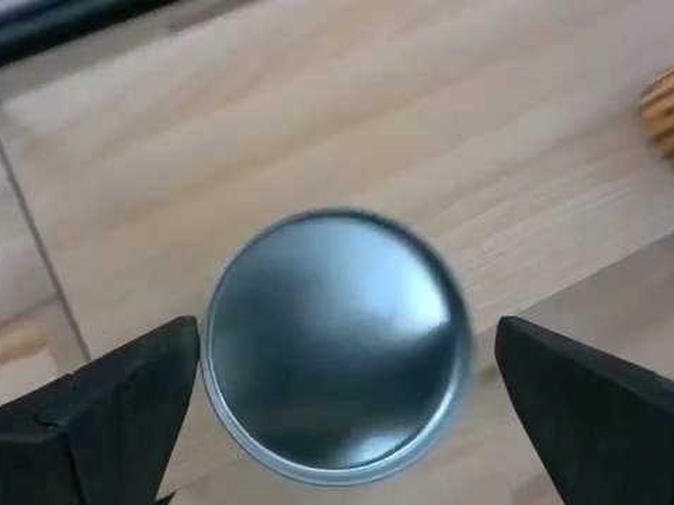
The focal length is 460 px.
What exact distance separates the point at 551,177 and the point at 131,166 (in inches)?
8.26

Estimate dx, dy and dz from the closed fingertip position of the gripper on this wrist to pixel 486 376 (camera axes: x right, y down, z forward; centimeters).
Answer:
(8.2, 5.1, 15.4)

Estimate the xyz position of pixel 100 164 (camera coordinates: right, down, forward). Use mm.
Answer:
(-115, -43, 213)

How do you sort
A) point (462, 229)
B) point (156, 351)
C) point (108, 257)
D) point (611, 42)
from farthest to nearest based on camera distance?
point (611, 42) → point (462, 229) → point (108, 257) → point (156, 351)

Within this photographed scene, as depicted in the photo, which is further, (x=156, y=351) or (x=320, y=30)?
(x=320, y=30)

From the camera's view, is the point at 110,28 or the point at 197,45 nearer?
the point at 197,45

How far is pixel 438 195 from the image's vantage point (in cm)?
23.0

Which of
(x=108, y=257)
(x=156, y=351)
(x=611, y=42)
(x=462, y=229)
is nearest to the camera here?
(x=156, y=351)

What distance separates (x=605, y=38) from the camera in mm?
254

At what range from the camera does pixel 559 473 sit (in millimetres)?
87

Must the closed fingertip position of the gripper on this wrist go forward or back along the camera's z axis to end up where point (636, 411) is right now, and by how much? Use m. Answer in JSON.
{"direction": "back", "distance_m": 0.040}

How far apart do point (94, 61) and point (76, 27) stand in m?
0.02

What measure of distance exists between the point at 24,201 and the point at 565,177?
26.8 centimetres

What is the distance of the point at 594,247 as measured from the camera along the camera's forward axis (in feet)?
0.78

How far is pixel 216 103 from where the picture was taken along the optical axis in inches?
8.82

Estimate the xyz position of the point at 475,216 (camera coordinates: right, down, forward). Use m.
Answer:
(0.068, -0.018, 0.230)

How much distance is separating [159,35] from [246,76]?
77 mm

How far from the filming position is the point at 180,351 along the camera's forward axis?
91 mm

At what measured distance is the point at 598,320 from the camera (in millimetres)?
277

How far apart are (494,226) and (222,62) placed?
0.16 metres

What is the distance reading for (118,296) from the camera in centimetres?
20.5

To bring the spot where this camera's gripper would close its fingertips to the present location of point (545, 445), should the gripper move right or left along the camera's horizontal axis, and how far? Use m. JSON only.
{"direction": "right", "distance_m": 0.038}

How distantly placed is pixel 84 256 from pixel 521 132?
0.22 m

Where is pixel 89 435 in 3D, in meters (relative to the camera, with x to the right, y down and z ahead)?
(-0.035, 0.026, 0.061)

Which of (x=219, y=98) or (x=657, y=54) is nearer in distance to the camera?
(x=219, y=98)

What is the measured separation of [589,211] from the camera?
238 mm

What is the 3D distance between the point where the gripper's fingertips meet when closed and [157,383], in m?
0.05
